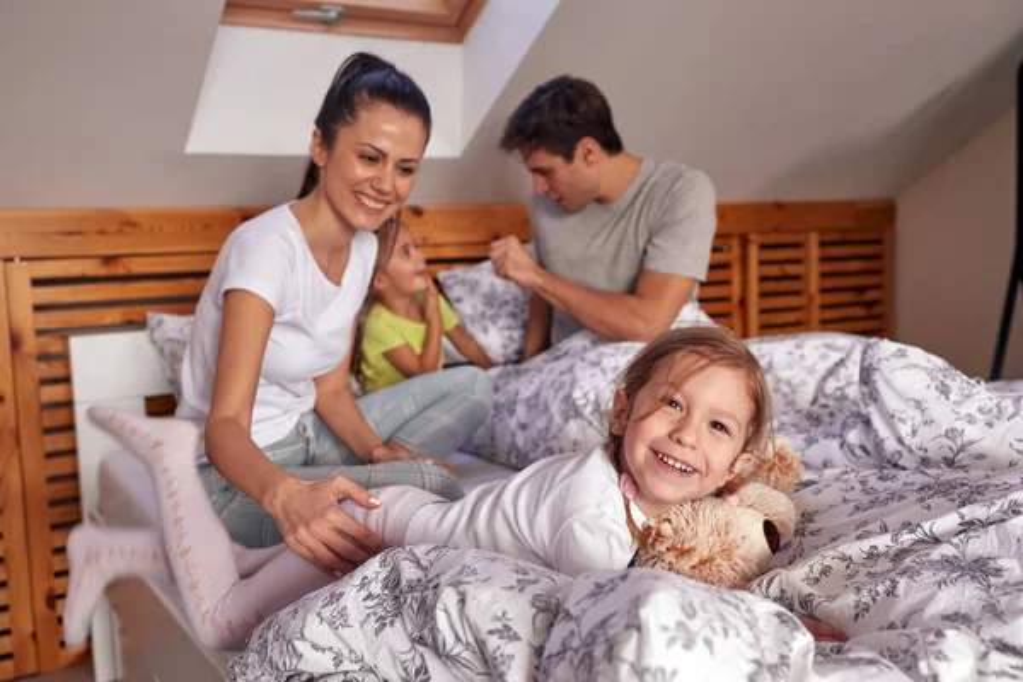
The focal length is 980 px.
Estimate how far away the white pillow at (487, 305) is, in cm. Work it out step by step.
Edges: (490, 262), (490, 357)
Actual span ~ 24.3 cm
Span in pixels = 357 - 262 = 95 px
Distance = focal length * actual span / span in pixels = 980 * 24.3 / 95 = 250.7 cm
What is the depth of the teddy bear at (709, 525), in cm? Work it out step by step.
Edges: (634, 565), (798, 454)
Actual span ~ 22.1 cm
Span in pixels = sqrt((798 - 634)**2 + (565 - 454)**2) = 198 px
Distance = focal length * actual span / span in pixels = 980 * 22.1 / 198 = 109.4 cm
